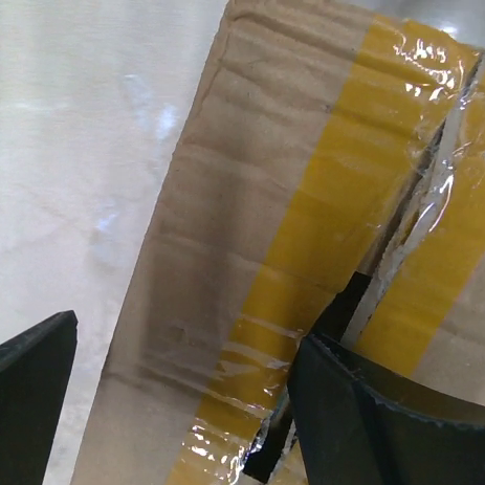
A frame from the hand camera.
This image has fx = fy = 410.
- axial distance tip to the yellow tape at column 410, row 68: 25 mm
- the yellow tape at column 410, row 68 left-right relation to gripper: Right
